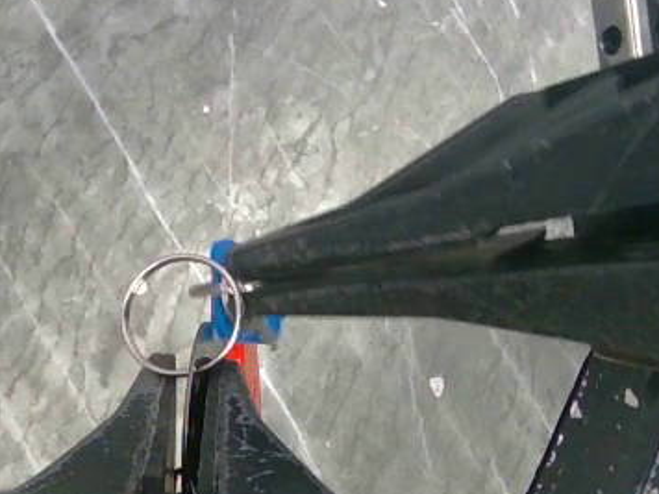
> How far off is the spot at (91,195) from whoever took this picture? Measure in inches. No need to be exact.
13
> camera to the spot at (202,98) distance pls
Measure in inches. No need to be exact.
14
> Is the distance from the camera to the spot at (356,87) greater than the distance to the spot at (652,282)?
Yes.
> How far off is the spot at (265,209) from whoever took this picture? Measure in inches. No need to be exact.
14
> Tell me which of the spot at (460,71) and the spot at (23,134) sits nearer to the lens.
spot at (23,134)
